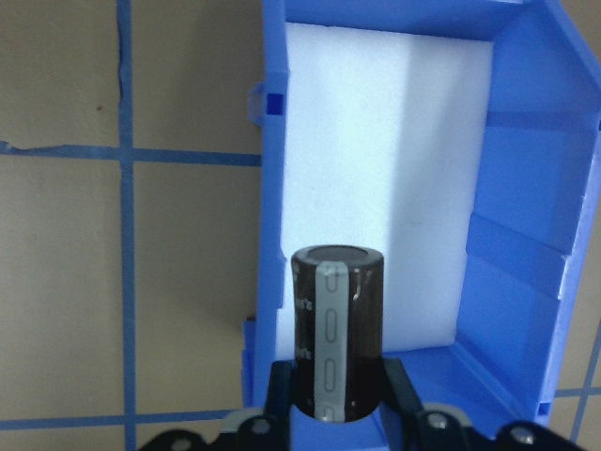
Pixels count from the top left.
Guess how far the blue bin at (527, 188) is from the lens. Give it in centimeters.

approximately 33.2 cm

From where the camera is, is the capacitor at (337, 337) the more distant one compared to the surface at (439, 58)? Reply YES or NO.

NO

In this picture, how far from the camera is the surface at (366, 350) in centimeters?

approximately 13.9 cm

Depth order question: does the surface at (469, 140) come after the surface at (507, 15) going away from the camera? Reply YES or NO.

YES

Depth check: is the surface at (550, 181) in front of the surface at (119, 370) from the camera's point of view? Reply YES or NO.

YES

